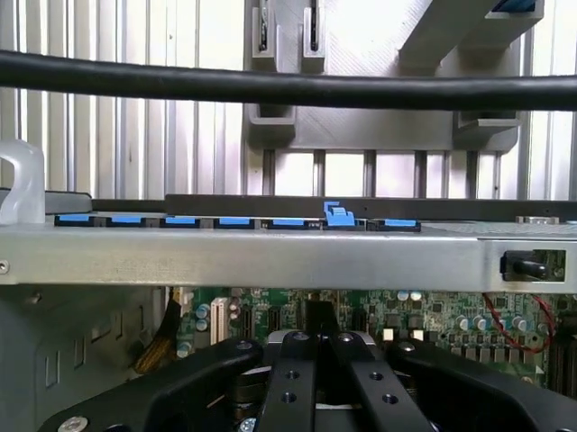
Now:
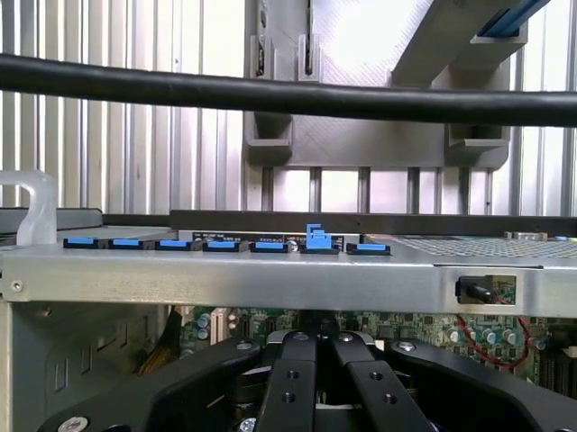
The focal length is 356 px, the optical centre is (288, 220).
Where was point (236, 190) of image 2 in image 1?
[236, 174]
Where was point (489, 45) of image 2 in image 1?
[504, 21]
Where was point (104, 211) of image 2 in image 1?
[93, 197]
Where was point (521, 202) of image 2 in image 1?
[530, 187]
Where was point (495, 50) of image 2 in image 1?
[509, 27]
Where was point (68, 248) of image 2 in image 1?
[59, 226]
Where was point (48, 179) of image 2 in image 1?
[35, 151]
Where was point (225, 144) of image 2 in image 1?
[224, 123]
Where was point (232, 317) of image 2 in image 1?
[233, 307]
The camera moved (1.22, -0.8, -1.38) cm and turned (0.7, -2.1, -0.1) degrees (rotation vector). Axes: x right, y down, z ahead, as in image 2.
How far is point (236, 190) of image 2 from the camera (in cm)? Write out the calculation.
In image 1: (236, 174)
Lens distortion: small
Without the rotation = (236, 174) rotated by (-0.7, 2.1, 0.1) degrees = (249, 179)
Parallax in x = 249 − 236 = 13 px
Pixels from centre = 249 − 288 = -39 px
Depth = (focal length × move right − pixels from centre × move ahead) / parallax = (356 × 1.22 − (-39) × (-1.38)) / 13 = (434.32 − 53.82) / 13 = 380.5 / 13 = 29.3 cm
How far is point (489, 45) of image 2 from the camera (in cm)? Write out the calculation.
In image 1: (504, 21)
Lens distortion: small
Without the rotation = (504, 21) rotated by (-0.7, 2.1, 0.1) degrees = (521, 23)
Parallax in x = 521 − 489 = 32 px
Pixels from centre = 521 − 288 = 233 px
Depth = (focal length × move right − pixels from centre × move ahead) / parallax = (356 × 1.22 − 233 × (-1.38)) / 32 = (434.32 − (-321.54)) / 32 = 755.86 / 32 = 23.6 cm
